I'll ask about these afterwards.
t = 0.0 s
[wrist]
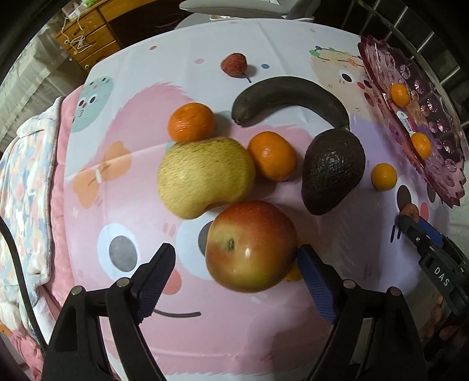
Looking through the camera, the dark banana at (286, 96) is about sixteen centimetres away.
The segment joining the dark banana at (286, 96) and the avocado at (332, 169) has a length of nine centimetres.
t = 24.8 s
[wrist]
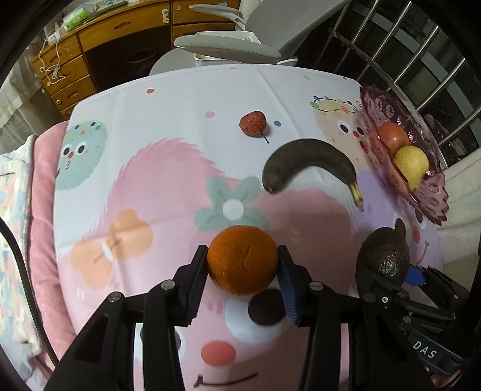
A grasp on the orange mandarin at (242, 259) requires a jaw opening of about four centimetres.
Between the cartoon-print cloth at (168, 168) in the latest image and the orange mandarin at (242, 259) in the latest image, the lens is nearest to the orange mandarin.
